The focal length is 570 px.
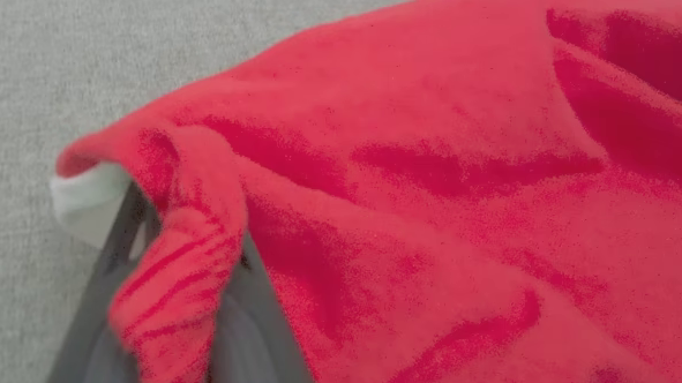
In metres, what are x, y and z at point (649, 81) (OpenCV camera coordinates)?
(0.088, -0.033, 0.187)

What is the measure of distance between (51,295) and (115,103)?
0.073 meters

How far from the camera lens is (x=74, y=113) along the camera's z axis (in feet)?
0.558

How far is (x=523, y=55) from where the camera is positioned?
16.6 centimetres

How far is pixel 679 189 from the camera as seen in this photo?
183 mm

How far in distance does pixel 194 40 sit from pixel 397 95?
0.315ft

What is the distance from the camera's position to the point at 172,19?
21.7 cm

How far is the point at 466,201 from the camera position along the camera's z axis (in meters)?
0.161

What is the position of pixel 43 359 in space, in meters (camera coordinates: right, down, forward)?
(-0.066, 0.039, 0.119)

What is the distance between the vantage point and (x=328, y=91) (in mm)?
145

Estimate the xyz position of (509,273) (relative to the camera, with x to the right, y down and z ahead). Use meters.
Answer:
(0.037, 0.018, 0.143)

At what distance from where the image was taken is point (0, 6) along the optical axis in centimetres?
20.9

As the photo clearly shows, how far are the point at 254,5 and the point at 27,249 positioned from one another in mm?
142

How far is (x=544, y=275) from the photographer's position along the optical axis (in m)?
0.154

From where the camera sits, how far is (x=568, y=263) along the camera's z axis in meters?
0.159
